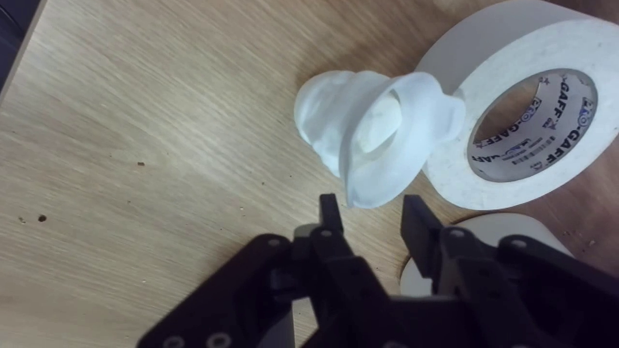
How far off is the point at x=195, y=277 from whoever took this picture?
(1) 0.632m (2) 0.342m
2
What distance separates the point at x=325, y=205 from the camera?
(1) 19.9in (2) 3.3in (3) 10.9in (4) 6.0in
4
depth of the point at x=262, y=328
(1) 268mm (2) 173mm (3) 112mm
3
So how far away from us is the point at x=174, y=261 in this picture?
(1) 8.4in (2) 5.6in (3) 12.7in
3
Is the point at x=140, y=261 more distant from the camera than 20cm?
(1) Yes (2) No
1
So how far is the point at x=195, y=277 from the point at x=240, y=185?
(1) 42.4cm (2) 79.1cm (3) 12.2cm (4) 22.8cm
3
